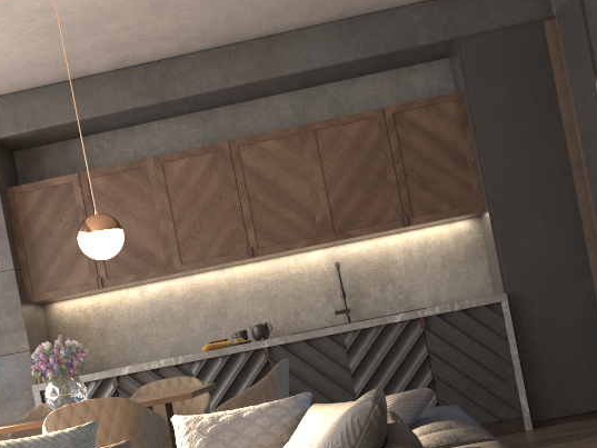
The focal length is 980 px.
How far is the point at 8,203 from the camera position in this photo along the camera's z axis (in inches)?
286

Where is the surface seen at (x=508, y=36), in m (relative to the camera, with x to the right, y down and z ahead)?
(1.44, -1.28, 7.00)

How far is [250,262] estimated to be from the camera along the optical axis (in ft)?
24.5

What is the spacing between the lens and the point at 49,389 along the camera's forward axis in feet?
16.1

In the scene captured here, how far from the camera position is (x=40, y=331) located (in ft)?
24.1

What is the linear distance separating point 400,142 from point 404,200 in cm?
41

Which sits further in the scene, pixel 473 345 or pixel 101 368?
pixel 101 368

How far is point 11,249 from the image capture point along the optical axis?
7.12 metres

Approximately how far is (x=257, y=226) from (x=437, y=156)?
137 centimetres

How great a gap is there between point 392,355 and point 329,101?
2.02 metres

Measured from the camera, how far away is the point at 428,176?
7.10 meters

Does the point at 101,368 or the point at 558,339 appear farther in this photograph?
the point at 101,368

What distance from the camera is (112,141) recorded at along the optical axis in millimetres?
7624

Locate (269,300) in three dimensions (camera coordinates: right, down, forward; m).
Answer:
(-0.22, 0.58, 7.42)

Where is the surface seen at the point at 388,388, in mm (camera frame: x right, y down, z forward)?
(626, 1138, 6743)

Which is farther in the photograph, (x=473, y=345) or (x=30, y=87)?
(x=30, y=87)

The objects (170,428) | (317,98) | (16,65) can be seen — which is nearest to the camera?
(170,428)

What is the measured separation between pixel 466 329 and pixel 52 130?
10.9 ft

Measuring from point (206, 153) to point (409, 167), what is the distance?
1.47 meters

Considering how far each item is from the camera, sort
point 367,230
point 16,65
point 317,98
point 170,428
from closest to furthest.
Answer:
point 170,428, point 16,65, point 367,230, point 317,98

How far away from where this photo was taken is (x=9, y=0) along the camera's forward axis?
557cm

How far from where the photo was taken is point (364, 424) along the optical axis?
6.33 ft

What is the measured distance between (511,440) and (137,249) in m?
2.97
